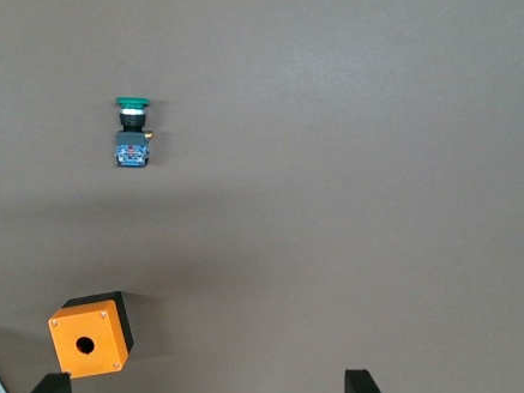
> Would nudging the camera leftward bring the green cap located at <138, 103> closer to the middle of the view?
Yes
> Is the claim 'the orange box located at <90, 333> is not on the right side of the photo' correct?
Yes
